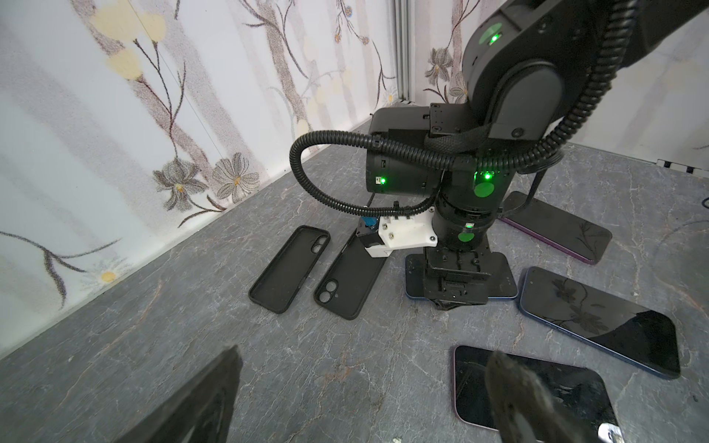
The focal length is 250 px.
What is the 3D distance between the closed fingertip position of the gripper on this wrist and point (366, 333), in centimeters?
25.1

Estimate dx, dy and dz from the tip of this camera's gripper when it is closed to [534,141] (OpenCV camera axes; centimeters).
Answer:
(11.1, -9.7, 6.4)

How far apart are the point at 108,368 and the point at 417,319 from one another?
0.44m

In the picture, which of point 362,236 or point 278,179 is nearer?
point 362,236

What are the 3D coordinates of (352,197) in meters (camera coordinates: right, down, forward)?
(-0.021, -0.041, 0.513)

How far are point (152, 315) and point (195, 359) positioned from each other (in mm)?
126

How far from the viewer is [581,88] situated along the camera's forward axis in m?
0.14

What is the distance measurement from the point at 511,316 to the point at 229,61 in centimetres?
63.4

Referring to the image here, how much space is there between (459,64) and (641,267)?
59.2 centimetres

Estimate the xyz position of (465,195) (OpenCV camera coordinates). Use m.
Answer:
(0.087, -0.018, 0.210)

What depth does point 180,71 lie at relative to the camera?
443mm

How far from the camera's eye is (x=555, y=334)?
295mm

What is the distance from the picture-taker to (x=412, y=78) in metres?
0.81

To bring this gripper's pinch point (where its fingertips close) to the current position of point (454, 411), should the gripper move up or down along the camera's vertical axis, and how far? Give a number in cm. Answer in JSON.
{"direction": "down", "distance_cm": 13.9}

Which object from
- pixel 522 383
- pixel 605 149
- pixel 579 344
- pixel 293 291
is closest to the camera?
pixel 522 383

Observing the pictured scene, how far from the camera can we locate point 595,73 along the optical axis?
0.13 metres

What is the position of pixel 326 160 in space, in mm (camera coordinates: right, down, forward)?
(-90, -138, 624)

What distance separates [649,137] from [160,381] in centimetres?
94.2

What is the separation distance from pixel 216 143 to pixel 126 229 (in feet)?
0.74

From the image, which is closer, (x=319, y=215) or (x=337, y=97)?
(x=319, y=215)

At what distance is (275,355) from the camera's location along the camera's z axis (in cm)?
32.6

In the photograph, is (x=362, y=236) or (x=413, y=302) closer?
(x=362, y=236)

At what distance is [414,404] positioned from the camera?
270mm

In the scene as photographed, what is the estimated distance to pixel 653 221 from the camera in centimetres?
37.5

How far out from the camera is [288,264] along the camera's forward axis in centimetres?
41.7

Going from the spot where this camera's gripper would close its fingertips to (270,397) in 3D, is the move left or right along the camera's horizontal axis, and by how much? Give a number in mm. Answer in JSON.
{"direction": "left", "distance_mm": 109}

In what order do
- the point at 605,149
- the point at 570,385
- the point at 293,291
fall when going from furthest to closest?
the point at 605,149, the point at 293,291, the point at 570,385
